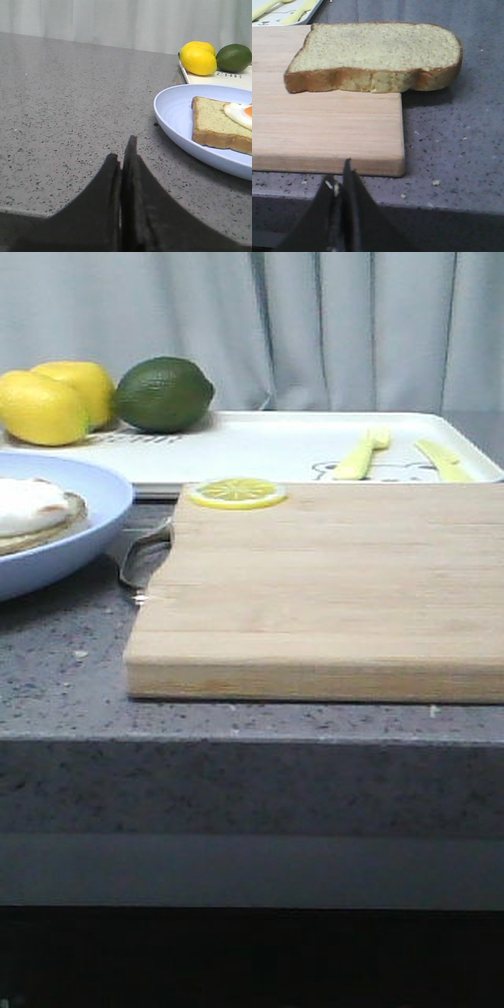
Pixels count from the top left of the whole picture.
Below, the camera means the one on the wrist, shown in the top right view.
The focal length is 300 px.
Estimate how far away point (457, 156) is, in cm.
19.5
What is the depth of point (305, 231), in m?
0.076
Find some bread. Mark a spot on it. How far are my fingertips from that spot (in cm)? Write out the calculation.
Where the fingertips would meet: pixel (343, 197), depth ≈ 11.7 cm
Bread: pixel (377, 55), depth ≈ 25.5 cm
Ahead = object depth − fingertip depth = 25.5 − 11.7 = 13.8 cm
Right of the fingertips ≈ 3.2 cm
Down from the fingertips ≈ -8.2 cm
Straight-line distance = √(ahead² + right² + down²) = √(13.8² + 3.2² + (-8.2)²) = 16.4 cm
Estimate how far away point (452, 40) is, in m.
0.269
